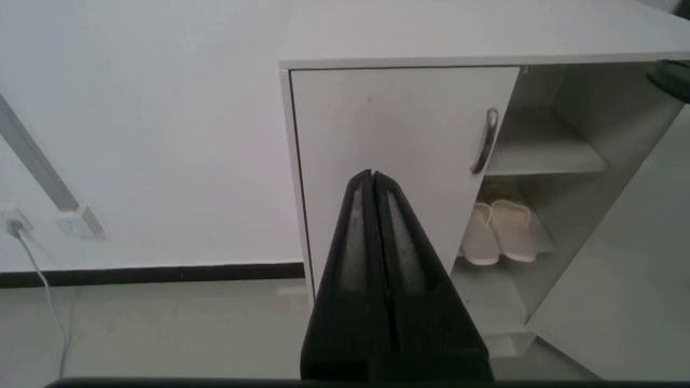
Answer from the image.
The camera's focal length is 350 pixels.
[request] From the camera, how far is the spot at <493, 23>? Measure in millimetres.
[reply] Around 474 millimetres.
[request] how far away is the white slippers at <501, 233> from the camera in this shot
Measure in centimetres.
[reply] Around 79.7 centimetres.
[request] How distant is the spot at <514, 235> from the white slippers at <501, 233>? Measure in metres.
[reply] Around 0.028 metres.
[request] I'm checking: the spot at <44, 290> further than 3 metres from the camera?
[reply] No.
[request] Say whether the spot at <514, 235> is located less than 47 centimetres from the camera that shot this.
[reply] No.
